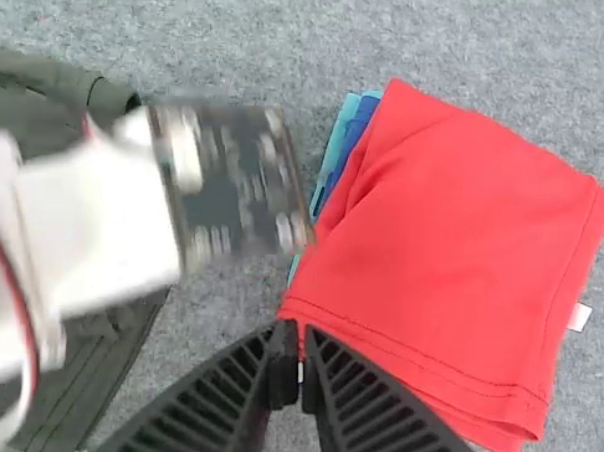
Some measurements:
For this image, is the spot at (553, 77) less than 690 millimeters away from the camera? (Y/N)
Y
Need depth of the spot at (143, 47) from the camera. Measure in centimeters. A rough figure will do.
33 centimeters
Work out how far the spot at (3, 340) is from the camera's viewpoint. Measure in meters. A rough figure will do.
0.14 meters
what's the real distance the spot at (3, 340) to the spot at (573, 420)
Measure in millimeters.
357 millimeters
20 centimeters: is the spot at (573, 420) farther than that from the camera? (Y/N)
Y
